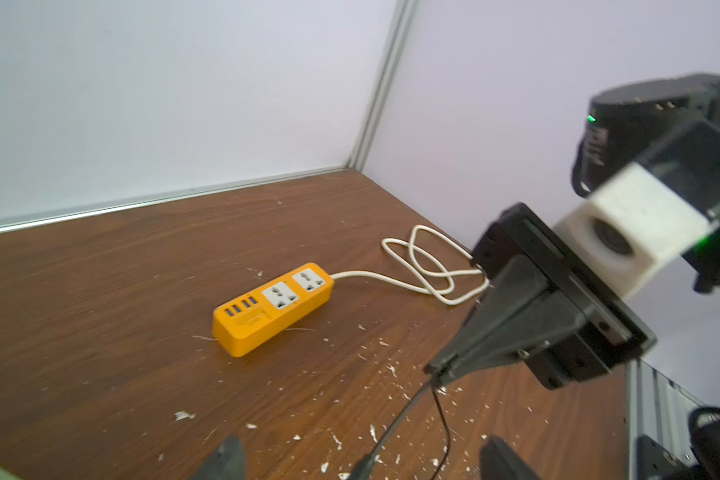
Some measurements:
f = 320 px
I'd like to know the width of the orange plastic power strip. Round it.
roughly 6 cm
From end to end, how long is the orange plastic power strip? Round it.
My estimate is 16 cm.
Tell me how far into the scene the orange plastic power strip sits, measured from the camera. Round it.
The camera is 35 cm from the orange plastic power strip.
